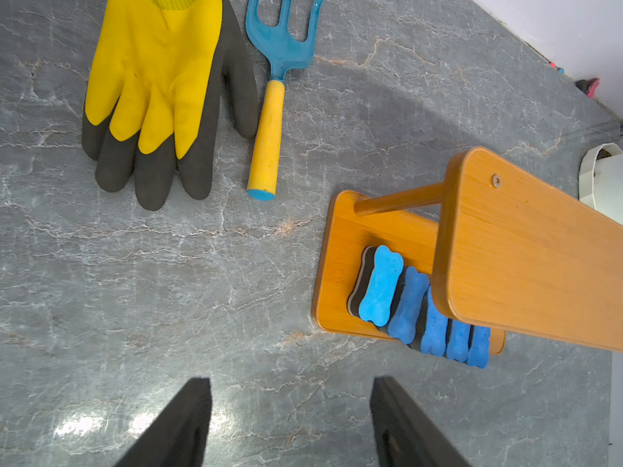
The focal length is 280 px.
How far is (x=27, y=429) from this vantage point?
17.1 cm

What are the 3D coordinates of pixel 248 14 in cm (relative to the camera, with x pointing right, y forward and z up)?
(-5.8, 25.0, 18.7)

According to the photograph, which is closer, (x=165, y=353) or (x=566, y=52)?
(x=165, y=353)

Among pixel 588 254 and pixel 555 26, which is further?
pixel 555 26

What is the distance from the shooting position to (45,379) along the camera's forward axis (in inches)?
6.95

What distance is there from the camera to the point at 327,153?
292mm

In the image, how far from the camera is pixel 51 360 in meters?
0.178

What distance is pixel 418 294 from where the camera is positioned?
0.301 meters

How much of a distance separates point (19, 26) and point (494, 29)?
56.0cm

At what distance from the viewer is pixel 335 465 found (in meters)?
0.281

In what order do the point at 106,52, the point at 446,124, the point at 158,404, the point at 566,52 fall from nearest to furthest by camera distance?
the point at 106,52 < the point at 158,404 < the point at 446,124 < the point at 566,52

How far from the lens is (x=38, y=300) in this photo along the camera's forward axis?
0.177m

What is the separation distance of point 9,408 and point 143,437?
0.199 metres

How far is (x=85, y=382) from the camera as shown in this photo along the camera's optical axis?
0.187 meters

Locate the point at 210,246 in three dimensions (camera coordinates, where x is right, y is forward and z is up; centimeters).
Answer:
(-8.8, 23.3, -1.0)

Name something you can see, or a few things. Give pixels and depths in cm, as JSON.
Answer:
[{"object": "yellow glove", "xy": [161, 89], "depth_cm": 20.3}, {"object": "blue garden fork", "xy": [273, 76], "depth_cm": 25.5}]

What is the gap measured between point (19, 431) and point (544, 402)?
628mm

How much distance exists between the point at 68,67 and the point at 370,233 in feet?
0.953
